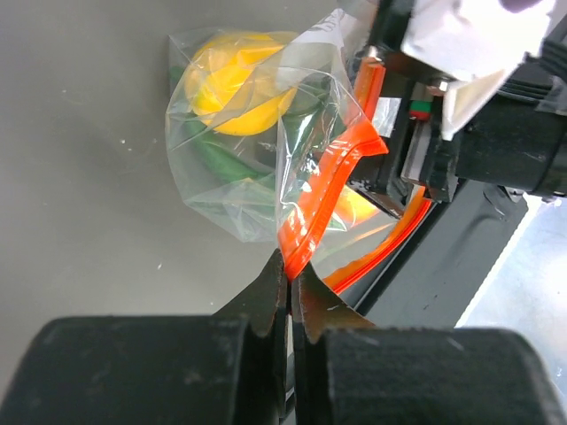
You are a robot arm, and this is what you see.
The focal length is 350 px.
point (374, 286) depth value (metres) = 0.365
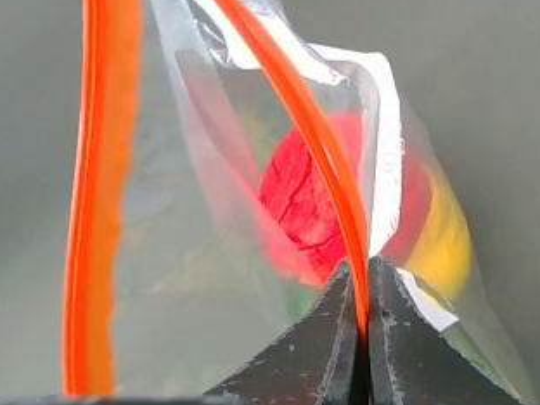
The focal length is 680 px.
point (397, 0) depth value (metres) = 0.395
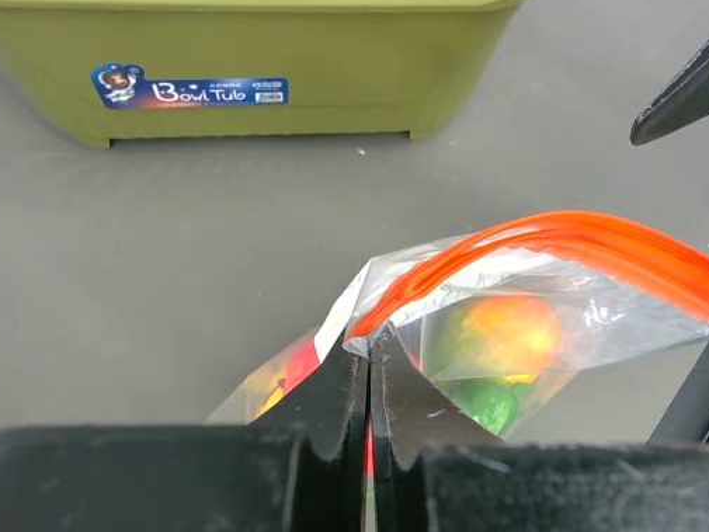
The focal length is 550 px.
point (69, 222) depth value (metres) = 0.397
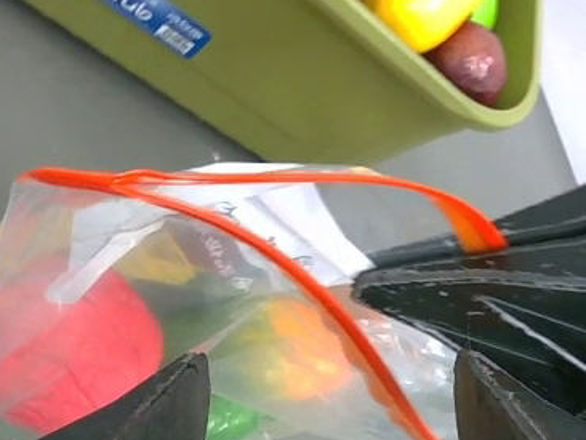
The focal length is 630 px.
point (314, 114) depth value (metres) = 0.364
